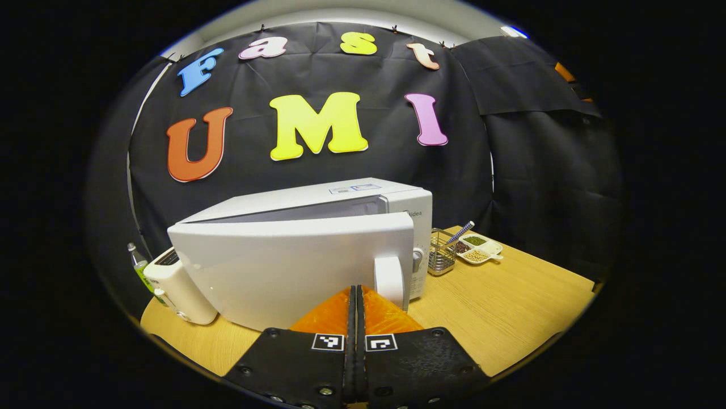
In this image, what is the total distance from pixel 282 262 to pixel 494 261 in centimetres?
50.2

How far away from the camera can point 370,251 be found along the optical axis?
14.8 cm

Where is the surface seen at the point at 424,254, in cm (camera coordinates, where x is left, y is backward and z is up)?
(-10.1, -26.6, -8.3)

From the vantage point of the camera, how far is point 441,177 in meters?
0.689

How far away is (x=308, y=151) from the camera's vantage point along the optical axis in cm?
57.2

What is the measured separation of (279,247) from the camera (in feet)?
0.464

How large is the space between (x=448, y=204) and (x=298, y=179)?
61.2 cm

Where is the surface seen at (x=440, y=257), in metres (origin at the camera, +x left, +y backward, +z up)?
(-0.184, -0.376, -0.128)

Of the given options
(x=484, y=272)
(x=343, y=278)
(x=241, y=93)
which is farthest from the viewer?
(x=241, y=93)

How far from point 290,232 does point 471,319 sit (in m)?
0.337

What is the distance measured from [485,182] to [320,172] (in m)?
0.763

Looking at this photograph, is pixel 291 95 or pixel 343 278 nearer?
pixel 343 278

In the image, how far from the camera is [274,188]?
555 millimetres

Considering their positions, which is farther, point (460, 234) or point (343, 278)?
point (460, 234)

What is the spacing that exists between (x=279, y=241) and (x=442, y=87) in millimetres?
919

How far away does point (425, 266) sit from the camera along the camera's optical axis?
0.278m

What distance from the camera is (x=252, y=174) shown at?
0.518m

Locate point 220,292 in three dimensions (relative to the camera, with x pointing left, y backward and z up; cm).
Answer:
(17.8, -15.3, -12.0)

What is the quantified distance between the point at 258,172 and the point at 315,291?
52.6cm

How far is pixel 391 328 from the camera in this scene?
0.254 ft

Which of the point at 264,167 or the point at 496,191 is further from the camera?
the point at 496,191

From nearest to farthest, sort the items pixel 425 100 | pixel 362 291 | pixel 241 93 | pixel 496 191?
pixel 362 291 < pixel 241 93 < pixel 425 100 < pixel 496 191

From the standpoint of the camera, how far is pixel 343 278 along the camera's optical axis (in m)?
0.154
